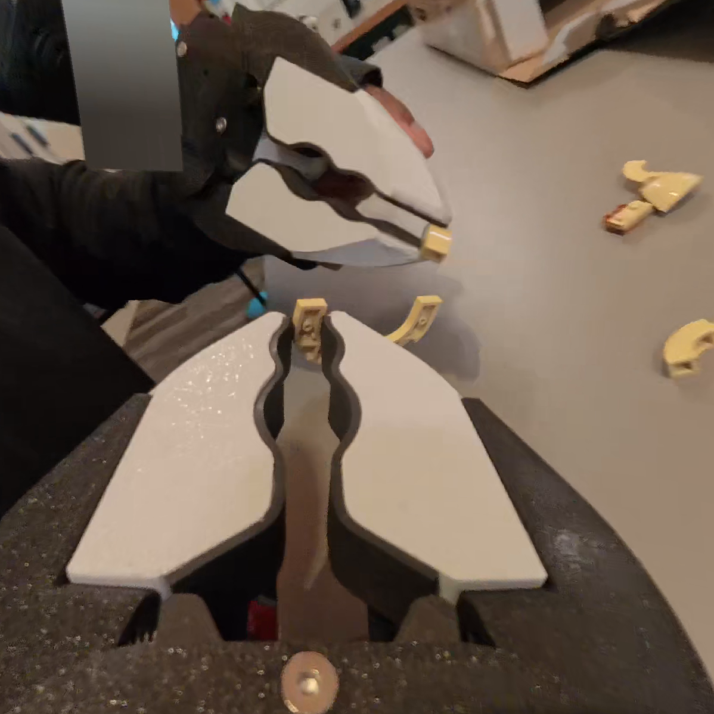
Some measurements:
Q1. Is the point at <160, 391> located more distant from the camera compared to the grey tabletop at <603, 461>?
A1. Nope

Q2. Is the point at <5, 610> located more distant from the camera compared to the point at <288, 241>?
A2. Nope

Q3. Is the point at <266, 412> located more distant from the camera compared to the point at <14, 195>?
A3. Nope

